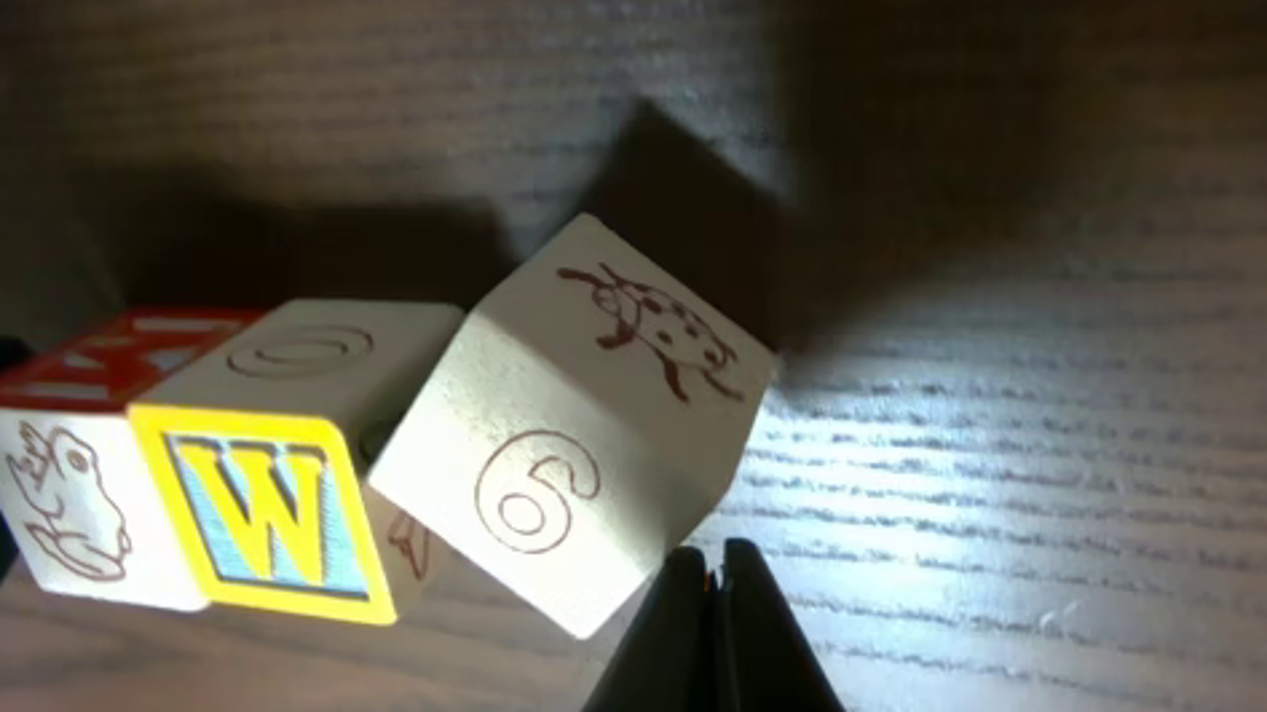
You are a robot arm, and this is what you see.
In the real world, how wide is the white block near x=558, y=461, in centimetres? Reply in plain English.
About 3.1 cm.
how far away is the white block near x=558, y=461 from the camera in this shot
In centimetres, please. Reply in plain English.
Close to 8.8 cm.
